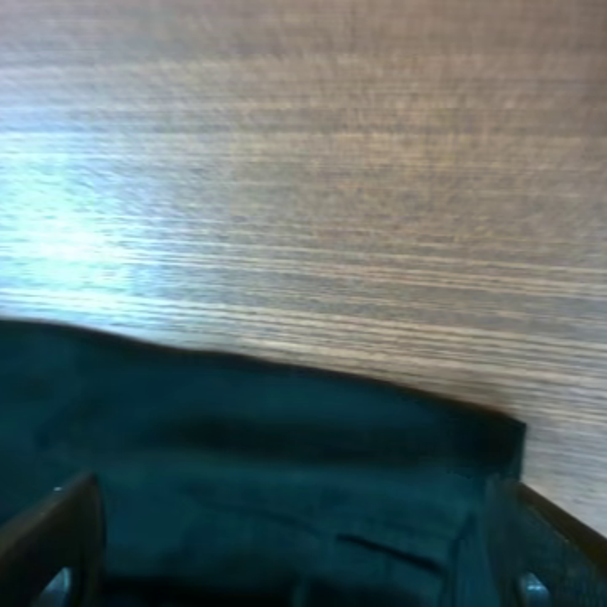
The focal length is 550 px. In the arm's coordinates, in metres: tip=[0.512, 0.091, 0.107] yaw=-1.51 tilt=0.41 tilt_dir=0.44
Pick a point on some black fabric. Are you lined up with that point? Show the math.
Black fabric: at (294, 478)
Where the gripper would land: (353, 382)
Gap right in the image ≈ -0.022 m
Gap up in the image ≈ -0.038 m
Image right, in the arm's axes = (cos(yaw), sin(yaw)) = (cos(-1.51), sin(-1.51)) = (0.061, -0.998)
Image up, in the arm's axes = (-sin(yaw), cos(yaw)) = (0.998, 0.061)
Move = gap right * image right + gap up * image up = -0.022 * (0.061, -0.998) + (-0.038) * (0.998, 0.061) = (-0.039, 0.020) m
Goal = tip + move = (0.512, 0.091) + (-0.039, 0.020) = (0.473, 0.111) m
Distance to move = sqrt((-0.039)^2 + 0.020^2) = 0.044 m
Lined up (within 0.02 m)? 0.044 >= 0.02, so no
